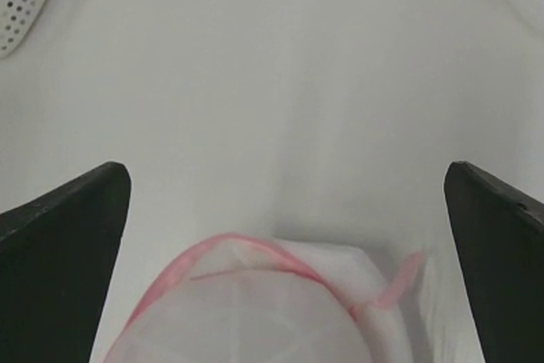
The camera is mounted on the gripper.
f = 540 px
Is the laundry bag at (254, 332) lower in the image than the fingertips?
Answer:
yes
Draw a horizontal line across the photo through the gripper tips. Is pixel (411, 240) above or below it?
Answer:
below
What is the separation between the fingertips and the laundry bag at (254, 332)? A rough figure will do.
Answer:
18 cm
